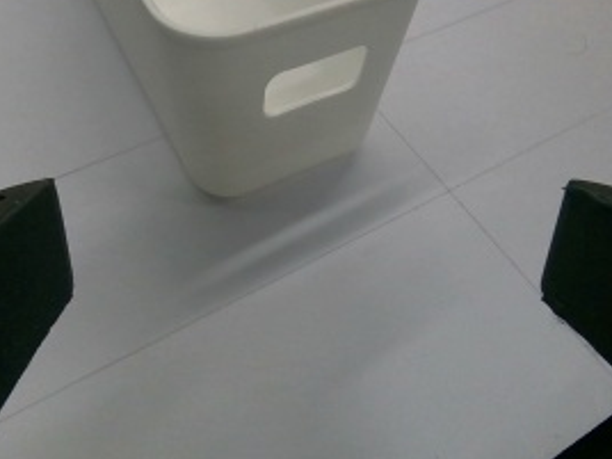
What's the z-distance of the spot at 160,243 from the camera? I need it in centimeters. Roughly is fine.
approx. 21 centimeters
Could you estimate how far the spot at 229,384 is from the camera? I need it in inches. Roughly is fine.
approx. 7 inches
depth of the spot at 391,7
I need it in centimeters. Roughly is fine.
approx. 16 centimeters
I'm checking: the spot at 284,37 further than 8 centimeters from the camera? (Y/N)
Y
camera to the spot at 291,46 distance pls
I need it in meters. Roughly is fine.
approx. 0.15 meters
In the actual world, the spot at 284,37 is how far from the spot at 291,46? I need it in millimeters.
approx. 5 millimeters
